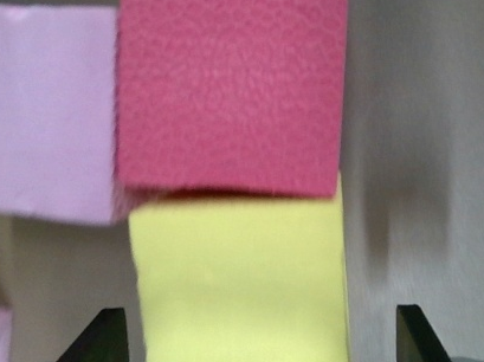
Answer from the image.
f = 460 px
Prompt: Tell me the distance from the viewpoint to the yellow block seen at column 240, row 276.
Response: 12.1 centimetres

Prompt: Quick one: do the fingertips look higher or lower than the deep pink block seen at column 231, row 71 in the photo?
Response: Lower

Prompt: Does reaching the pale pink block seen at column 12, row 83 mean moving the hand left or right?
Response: Left

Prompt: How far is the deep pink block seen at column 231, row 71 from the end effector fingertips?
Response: 9.3 centimetres

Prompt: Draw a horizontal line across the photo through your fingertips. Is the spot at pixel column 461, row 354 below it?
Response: Yes

